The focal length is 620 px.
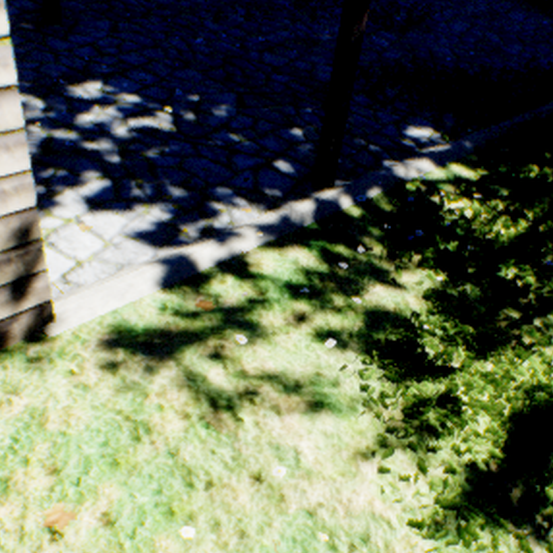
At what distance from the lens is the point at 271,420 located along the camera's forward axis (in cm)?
399

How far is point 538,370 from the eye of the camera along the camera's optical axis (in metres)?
4.60

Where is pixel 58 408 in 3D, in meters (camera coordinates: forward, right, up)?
(3.90, -1.31, -0.83)

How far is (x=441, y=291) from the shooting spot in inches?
210

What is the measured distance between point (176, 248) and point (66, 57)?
405 cm

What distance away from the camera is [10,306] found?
413 centimetres

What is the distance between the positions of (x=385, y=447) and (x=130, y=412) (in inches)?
64.5

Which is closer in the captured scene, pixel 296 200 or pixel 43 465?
pixel 43 465

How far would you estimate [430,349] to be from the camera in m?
4.74

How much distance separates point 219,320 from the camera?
473cm

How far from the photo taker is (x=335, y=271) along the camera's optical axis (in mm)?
5422

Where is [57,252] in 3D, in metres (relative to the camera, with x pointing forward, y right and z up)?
(5.14, -1.68, 0.15)

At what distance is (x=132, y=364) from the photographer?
4263 millimetres

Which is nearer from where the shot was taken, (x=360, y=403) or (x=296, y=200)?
(x=360, y=403)

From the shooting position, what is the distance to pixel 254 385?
4224 millimetres

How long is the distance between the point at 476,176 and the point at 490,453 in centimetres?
426

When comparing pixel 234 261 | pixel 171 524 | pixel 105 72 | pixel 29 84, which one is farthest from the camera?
pixel 105 72

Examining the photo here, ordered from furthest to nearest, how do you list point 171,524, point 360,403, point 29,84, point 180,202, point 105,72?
point 105,72 > point 29,84 > point 180,202 > point 360,403 > point 171,524

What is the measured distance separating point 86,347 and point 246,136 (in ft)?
12.1

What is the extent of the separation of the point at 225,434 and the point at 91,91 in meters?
5.05

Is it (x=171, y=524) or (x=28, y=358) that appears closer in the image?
(x=171, y=524)

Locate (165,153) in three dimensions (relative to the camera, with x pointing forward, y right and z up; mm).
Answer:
(6667, -1079, 1191)

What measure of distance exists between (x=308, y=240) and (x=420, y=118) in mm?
3649
